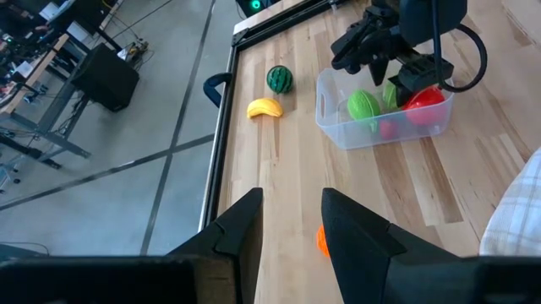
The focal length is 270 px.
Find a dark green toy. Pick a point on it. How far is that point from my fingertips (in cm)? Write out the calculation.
Where the fingertips would meet: at (297, 201), depth ≈ 11.0 cm
Dark green toy: at (279, 75), depth ≈ 60.9 cm
Ahead = object depth − fingertip depth = 60.9 − 11.0 = 49.9 cm
Right of the fingertips ≈ 0.5 cm
Down from the fingertips ≈ -19.4 cm
Straight-line distance = √(ahead² + right² + down²) = √(49.9² + 0.5² + (-19.4)²) = 53.5 cm
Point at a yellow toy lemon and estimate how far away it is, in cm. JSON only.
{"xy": [264, 105], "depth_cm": 61.9}
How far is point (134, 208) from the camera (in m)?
2.151
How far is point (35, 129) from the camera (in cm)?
265.6
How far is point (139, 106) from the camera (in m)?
3.072
